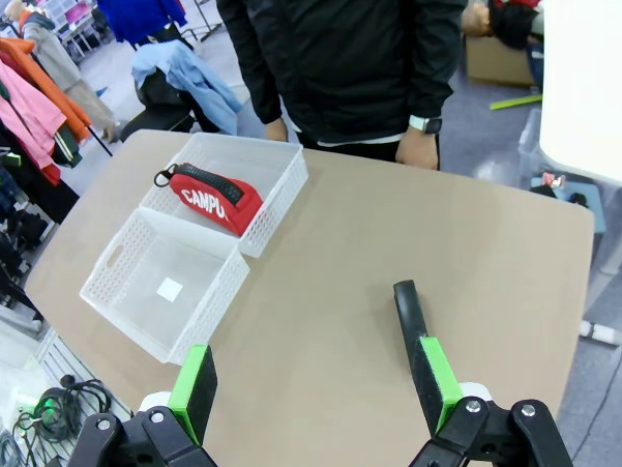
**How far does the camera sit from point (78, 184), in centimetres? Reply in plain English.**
In this image, the depth of point (78, 184) is roughly 261 centimeters.

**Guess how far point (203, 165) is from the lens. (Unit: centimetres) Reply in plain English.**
From the viewpoint of this photo, point (203, 165) is 82 centimeters away.

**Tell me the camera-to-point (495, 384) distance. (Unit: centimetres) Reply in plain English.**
Looking through the camera, point (495, 384) is about 41 centimeters away.

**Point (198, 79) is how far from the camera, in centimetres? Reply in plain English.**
Point (198, 79) lies at roughly 200 centimeters from the camera.

